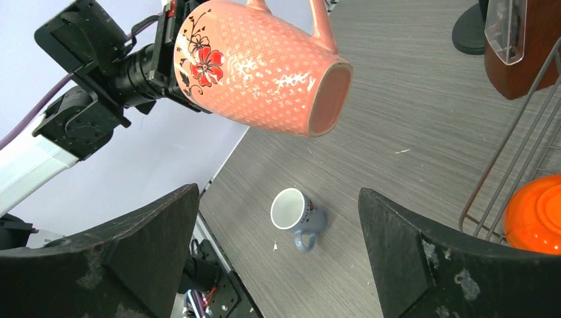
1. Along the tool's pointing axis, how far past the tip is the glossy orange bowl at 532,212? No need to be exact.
0.06 metres
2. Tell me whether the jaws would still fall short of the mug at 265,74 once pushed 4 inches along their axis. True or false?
false
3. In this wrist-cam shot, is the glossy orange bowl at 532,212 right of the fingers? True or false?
true
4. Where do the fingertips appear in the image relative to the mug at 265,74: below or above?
below
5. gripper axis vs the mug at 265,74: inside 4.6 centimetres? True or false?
true
